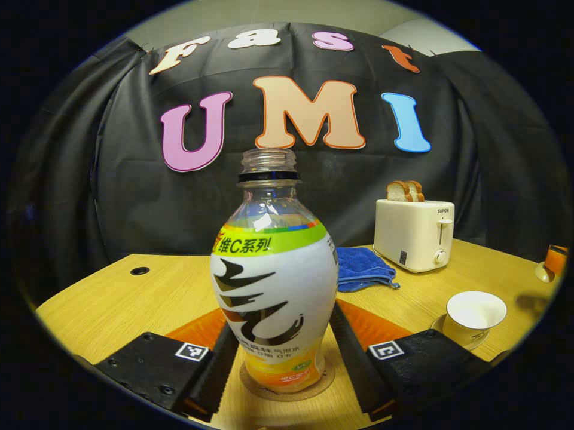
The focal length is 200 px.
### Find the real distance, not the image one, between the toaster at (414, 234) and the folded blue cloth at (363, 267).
0.136 metres.

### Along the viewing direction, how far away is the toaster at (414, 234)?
0.336 metres.

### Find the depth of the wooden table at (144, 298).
0.259 metres.

